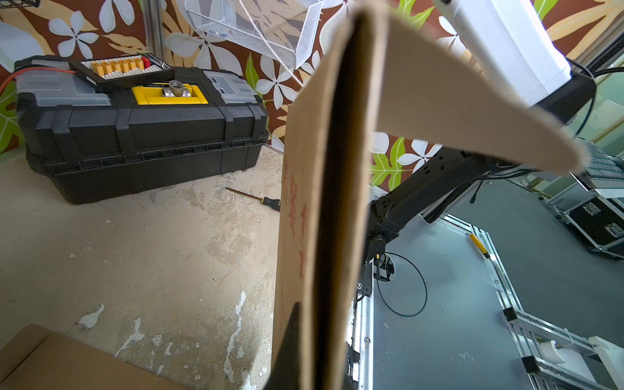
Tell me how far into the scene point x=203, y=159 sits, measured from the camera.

506 millimetres

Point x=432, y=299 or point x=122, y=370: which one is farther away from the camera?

Point x=432, y=299

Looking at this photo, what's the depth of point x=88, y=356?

298 millimetres

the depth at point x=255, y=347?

372 millimetres

